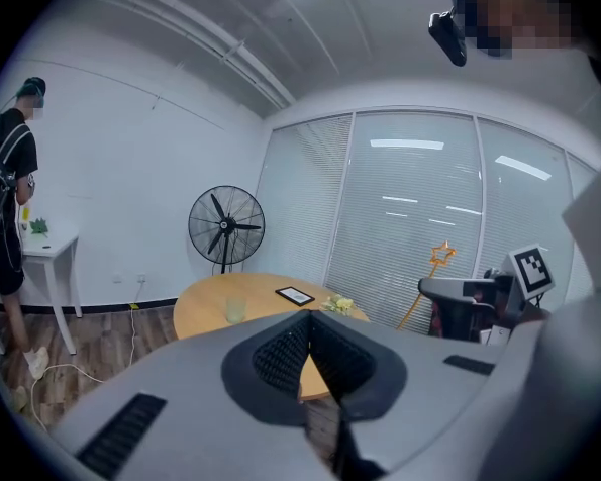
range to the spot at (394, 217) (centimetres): 99
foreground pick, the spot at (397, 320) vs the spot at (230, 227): spot at (397, 320)
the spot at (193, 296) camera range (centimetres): 62
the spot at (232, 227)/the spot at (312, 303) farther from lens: spot at (232, 227)
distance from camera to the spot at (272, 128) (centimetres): 174
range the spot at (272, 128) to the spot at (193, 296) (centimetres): 208
